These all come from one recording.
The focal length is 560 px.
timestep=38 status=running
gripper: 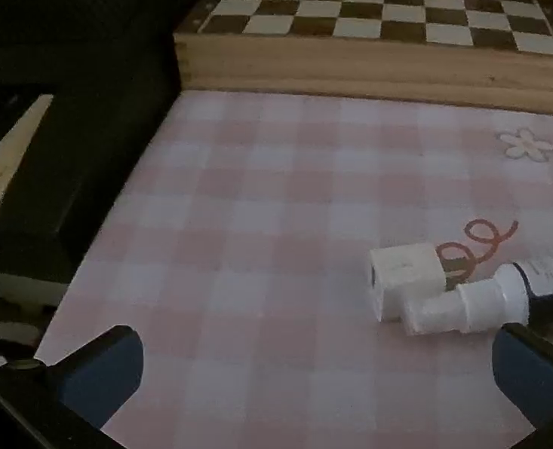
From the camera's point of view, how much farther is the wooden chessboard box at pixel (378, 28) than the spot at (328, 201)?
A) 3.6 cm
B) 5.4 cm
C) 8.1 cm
B
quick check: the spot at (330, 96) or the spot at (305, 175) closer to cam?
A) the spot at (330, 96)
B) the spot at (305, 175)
B
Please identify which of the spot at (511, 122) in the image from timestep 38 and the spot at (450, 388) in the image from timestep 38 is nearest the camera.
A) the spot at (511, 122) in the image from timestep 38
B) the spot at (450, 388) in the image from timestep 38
B
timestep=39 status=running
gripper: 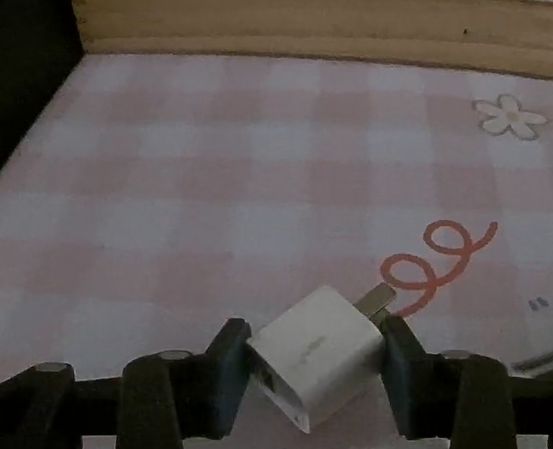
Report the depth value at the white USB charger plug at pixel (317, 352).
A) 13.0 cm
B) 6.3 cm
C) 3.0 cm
A
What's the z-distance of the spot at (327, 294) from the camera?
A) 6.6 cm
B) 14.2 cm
B
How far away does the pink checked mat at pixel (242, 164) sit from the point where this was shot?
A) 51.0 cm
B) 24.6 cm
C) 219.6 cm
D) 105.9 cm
B
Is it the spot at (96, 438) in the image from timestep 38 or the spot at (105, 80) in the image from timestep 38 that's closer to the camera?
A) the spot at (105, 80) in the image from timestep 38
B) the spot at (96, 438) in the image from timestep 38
B
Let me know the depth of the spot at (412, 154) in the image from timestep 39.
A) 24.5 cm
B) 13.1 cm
A
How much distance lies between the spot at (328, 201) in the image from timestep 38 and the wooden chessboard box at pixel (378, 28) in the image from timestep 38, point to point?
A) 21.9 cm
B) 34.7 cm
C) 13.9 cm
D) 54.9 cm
C
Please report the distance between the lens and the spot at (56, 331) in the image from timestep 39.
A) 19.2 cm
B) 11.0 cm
A
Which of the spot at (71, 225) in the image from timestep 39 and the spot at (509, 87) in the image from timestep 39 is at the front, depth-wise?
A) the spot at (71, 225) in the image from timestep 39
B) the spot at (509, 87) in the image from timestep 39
A
